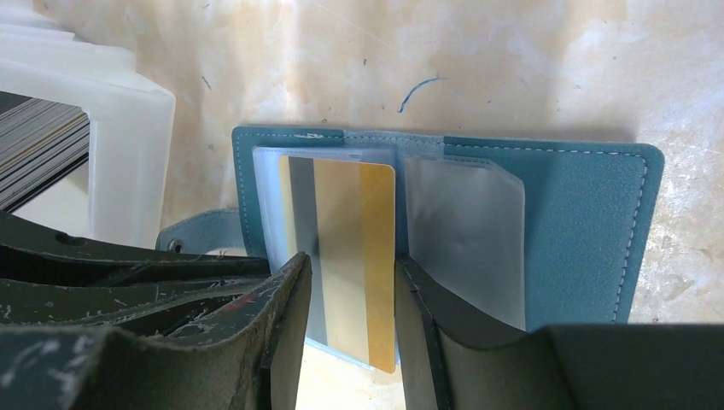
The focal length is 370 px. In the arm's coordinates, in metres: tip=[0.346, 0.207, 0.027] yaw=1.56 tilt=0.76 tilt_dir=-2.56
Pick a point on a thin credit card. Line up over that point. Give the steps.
Thin credit card: pixel (338, 192)
Going straight down, the gripper lands at: (352, 258)
Offset right in the image ≈ -0.004 m
Offset up in the image ≈ 0.027 m
Image right, in the arm's axes = (cos(yaw), sin(yaw)) = (cos(1.56), sin(1.56)) = (0.011, 1.000)
Image up, in the arm's axes = (-sin(yaw), cos(yaw)) = (-1.000, 0.011)
Move = offset right × image right + offset up × image up = -0.004 × (0.011, 1.000) + 0.027 × (-1.000, 0.011) = (-0.027, -0.004) m
New position = tip + move = (0.346, 0.207) + (-0.027, -0.004) = (0.319, 0.203) m
Distance to move = √((-0.027)² + (-0.004)²) = 0.027 m
Lined up before the move (within 0.02 m)? 0.027 ≥ 0.02, so no
